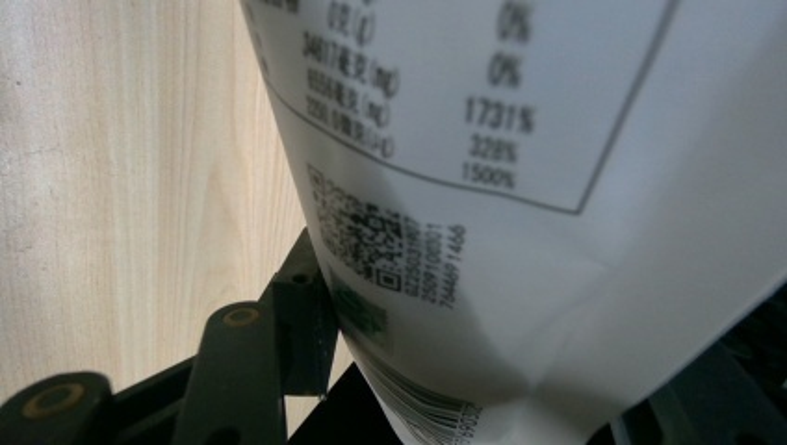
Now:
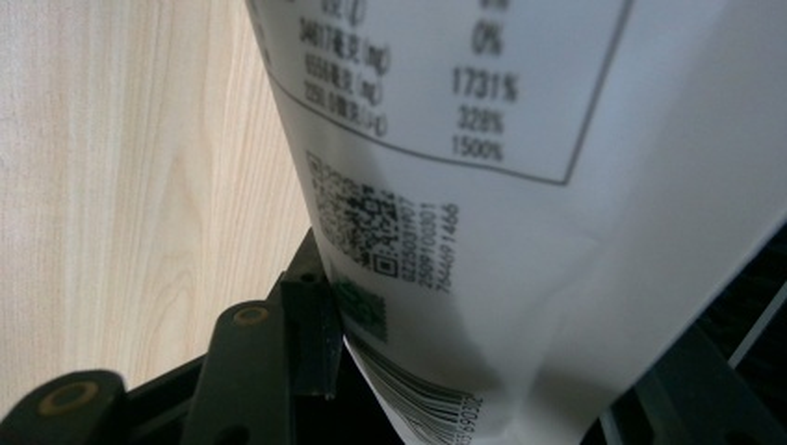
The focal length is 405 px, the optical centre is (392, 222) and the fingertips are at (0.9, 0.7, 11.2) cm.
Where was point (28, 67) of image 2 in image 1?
[68, 98]
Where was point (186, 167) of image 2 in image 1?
[222, 183]
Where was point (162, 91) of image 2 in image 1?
[194, 110]
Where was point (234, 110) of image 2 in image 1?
[264, 122]
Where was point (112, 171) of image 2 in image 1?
[152, 192]
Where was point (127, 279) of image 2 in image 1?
[174, 296]
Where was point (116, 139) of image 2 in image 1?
[154, 161]
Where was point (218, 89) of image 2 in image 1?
[247, 103]
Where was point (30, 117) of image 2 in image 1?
[73, 146]
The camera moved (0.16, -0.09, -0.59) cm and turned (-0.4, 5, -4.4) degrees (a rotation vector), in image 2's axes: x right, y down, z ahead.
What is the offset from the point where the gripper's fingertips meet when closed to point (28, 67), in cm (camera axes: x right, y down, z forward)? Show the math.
Match in image 1: (68, 98)
Lens distortion: small, but the parallax is too slight for a reliable depth
Estimated depth ≈ 13.1 cm
Right of the camera = (x - centre x) × depth / focal length = (28 - 392) × 13.1 / 405 = -11.8 cm
Down from the camera = (y - centre y) × depth / focal length = (67 - 222) × 13.1 / 405 = -5.0 cm
Offset = (right, down, depth) - fingertips = (-11.8, -5.0, 13.1) - (0.9, 0.7, 11.2) = (-12.7, -5.7, 1.9) cm
Between the fingers? no
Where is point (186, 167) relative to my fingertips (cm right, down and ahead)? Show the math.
Match in image 1: (222, 183)
Lens distortion: small
Without the rotation = (222, 183) rotated by (0.4, -5, 4.4) degrees = (182, 164)
Parallax in x = 182 - 186 = -4 px, too small to triangulate
Estimated depth ≈ 21.1 cm
Right of the camera = (x - centre x) × depth / focal length = (186 - 392) × 21.1 / 405 = -10.7 cm
Down from the camera = (y - centre y) × depth / focal length = (167 - 222) × 21.1 / 405 = -2.9 cm
Offset = (right, down, depth) - fingertips = (-10.7, -2.9, 21.1) - (0.9, 0.7, 11.2) = (-11.6, -3.6, 9.9) cm
Between the fingers? no
